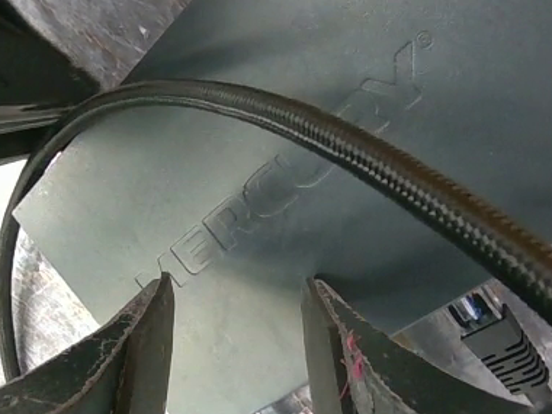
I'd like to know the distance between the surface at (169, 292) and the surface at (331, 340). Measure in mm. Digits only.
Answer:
52
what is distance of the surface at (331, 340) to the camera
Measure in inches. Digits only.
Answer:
4.2
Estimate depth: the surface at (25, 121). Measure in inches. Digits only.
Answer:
5.9
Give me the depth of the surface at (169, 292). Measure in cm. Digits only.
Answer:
14.2
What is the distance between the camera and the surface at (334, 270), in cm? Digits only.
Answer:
15.0
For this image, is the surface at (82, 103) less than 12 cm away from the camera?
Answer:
no
